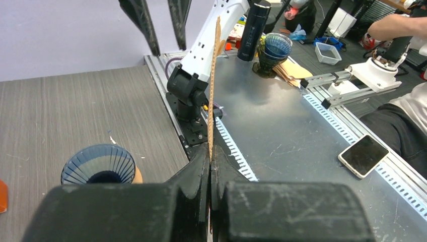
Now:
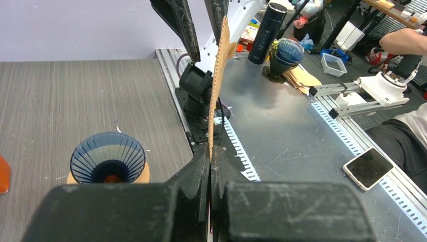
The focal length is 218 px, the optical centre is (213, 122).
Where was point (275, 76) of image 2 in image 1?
[265, 71]
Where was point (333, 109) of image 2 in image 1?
[325, 99]
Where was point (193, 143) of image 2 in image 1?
[186, 146]
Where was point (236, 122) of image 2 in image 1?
[229, 121]
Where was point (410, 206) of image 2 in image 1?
[407, 189]
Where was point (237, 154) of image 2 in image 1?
[232, 153]
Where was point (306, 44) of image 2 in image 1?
[298, 34]
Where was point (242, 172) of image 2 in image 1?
[239, 171]
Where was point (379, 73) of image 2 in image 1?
[370, 59]
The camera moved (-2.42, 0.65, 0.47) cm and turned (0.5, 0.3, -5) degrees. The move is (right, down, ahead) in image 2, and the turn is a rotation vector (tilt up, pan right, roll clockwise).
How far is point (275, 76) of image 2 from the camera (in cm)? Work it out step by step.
Match in image 1: (265, 71)
Lens distortion: small
Corrected for the turn = (265, 71) rotated by (-0.5, -0.3, 5) degrees = (268, 78)
Shift in x = 268 - 275 = -7 px, too small to triangulate
Depth by eye ≈ 80.6 cm
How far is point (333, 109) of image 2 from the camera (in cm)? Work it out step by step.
Match in image 1: (325, 99)
Lens distortion: small
Corrected for the turn = (325, 99) rotated by (-0.5, -0.3, 5) degrees = (325, 111)
Shift in x = 325 - 333 = -8 px, too small to triangulate
Depth by eye ≈ 74.2 cm
